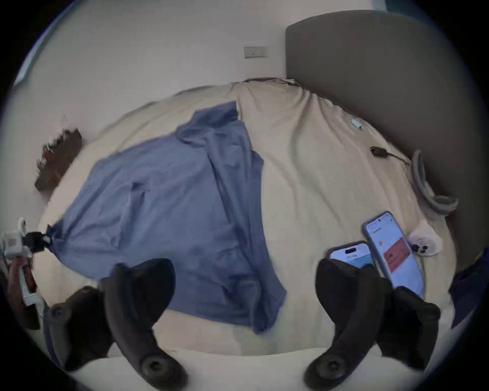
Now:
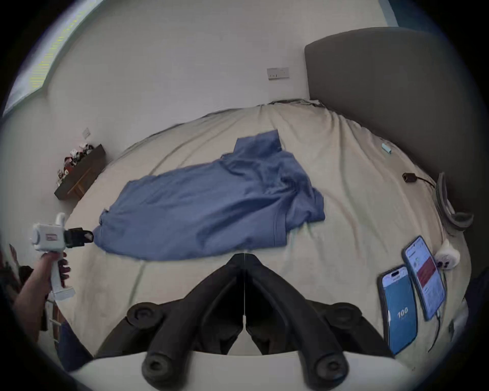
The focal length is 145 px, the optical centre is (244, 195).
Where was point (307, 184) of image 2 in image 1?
[249, 149]
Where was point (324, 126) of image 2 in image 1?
[290, 101]
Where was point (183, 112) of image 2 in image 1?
[157, 91]
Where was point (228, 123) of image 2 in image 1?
[196, 99]
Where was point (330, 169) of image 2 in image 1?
[282, 137]
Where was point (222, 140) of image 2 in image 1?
[185, 114]
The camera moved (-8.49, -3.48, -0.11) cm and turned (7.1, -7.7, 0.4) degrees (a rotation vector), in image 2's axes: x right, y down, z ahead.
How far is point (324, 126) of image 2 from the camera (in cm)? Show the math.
Same point in image 1: (290, 101)
Lens distortion: too large to triangulate
Depth ≈ 52.4 cm
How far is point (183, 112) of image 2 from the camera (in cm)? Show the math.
Same point in image 1: (157, 91)
Lens distortion: too large to triangulate
Depth ≈ 106.7 cm
